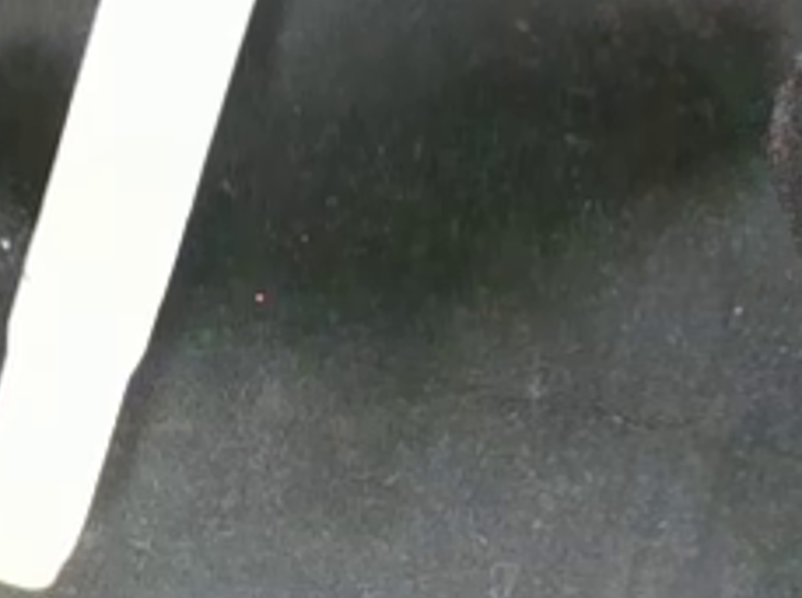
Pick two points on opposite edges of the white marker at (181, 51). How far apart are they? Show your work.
True size: about 1.7 cm
Edge pixels: (96, 25), (233, 68)
Size in pixels = sqrt((233 - 96)^2 + (68 - 25)^2) = 144 px
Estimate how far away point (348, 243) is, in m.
0.139
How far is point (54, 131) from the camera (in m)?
0.138
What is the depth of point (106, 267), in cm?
13.0
